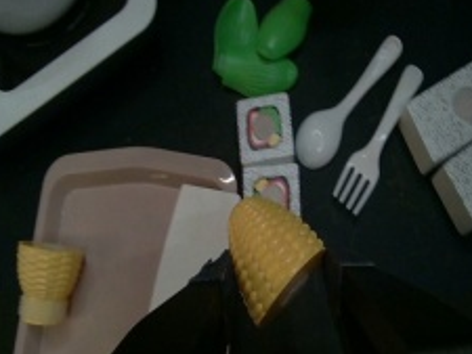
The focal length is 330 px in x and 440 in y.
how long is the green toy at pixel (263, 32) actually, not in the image 5.3 cm.
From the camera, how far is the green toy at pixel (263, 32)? 24.0 cm.
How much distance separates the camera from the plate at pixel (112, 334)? 22.5 cm.
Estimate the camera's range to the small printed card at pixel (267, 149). 21.8 cm.
